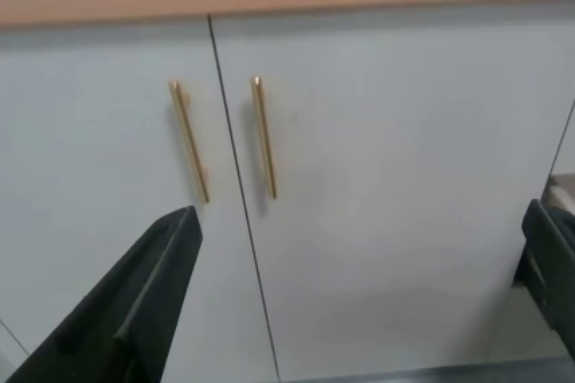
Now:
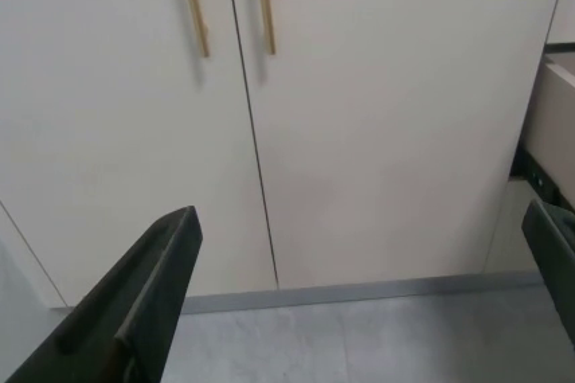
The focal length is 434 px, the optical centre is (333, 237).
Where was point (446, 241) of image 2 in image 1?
[447, 335]
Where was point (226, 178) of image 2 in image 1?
[226, 292]
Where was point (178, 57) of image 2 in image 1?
[177, 196]
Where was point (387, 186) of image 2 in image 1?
[389, 293]
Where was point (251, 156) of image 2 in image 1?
[252, 274]
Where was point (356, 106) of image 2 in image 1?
[358, 231]
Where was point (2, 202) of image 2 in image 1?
[0, 319]
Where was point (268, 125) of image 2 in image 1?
[268, 249]
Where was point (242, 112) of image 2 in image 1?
[243, 239]
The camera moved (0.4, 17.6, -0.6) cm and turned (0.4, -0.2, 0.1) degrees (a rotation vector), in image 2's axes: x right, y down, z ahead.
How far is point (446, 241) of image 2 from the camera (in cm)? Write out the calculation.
In image 1: (447, 335)
Lens distortion: small
Without the rotation = (447, 335) rotated by (-0.4, 0.2, -0.1) degrees = (449, 338)
Disparity in y = 338 − 241 = 97 px
Pixels from centre = 338 − 237 = 101 px
Depth = (focal length × move down − pixels from centre × move ahead) ÷ disparity = (434 × 17.6 − 101 × (-0.6)) ÷ 97 = (7638.4 − (-60.6)) ÷ 97 = 7699 ÷ 97 = 79.4 cm
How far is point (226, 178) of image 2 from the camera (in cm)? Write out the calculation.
In image 1: (226, 292)
Lens distortion: small
Without the rotation = (226, 292) rotated by (-0.4, 0.2, -0.1) degrees = (228, 295)
Disparity in y = 295 − 178 = 117 px
Pixels from centre = 295 − 237 = 58 px
Depth = (focal length × move down − pixels from centre × move ahead) ÷ disparity = (434 × 17.6 − 58 × (-0.6)) ÷ 117 = (7638.4 − (-34.8)) ÷ 117 = 7673.2 ÷ 117 = 65.6 cm
